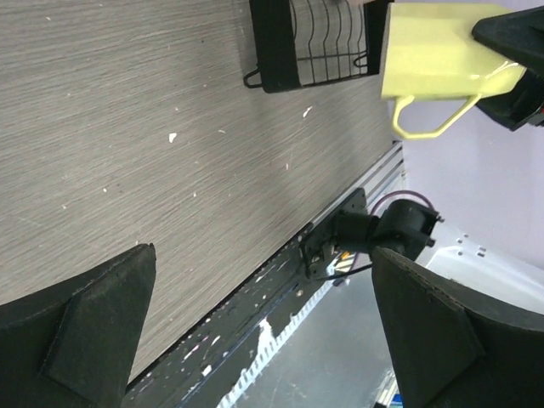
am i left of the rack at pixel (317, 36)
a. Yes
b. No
a

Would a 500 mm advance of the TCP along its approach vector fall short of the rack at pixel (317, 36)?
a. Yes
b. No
b

